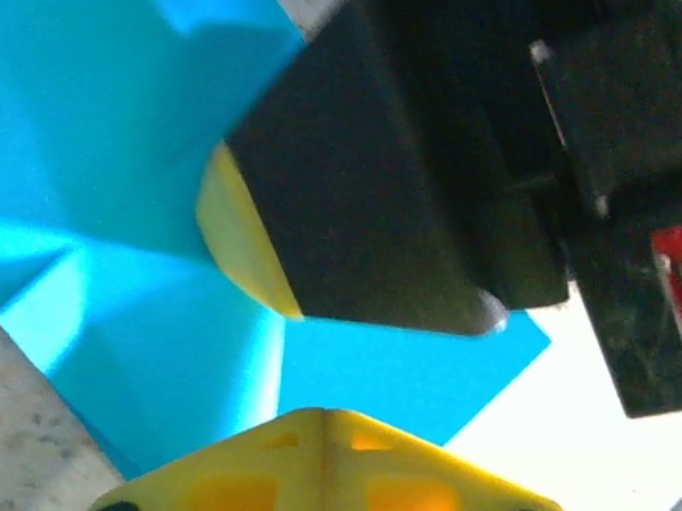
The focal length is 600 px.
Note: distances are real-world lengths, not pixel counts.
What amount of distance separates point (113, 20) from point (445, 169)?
3.61 inches

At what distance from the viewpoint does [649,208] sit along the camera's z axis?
64 mm

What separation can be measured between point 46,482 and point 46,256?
0.156 feet

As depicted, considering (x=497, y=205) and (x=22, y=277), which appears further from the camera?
(x=22, y=277)

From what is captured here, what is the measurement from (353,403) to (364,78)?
0.09 meters

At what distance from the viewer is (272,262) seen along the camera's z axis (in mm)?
109

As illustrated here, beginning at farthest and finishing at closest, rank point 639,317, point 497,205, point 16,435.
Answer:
point 16,435, point 497,205, point 639,317

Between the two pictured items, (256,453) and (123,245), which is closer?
(256,453)

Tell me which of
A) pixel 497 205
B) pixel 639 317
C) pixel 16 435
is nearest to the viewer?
pixel 639 317

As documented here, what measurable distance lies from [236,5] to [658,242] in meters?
0.12

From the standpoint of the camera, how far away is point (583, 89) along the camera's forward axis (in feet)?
0.20

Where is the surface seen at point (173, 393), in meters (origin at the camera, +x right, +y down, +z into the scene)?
(-0.038, 0.031, 0.135)

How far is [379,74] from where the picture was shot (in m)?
0.09

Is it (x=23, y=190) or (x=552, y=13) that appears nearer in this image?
(x=552, y=13)

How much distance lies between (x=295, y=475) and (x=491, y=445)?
0.11 m

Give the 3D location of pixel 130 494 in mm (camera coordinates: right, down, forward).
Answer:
(-24, 27, 67)

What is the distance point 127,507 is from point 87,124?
3.76 inches

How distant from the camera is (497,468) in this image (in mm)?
167

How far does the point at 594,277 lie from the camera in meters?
0.07

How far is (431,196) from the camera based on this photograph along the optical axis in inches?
3.68

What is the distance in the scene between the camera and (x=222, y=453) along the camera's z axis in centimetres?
7.7

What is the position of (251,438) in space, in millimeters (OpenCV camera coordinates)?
(-12, 25, 81)

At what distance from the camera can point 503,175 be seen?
0.305ft
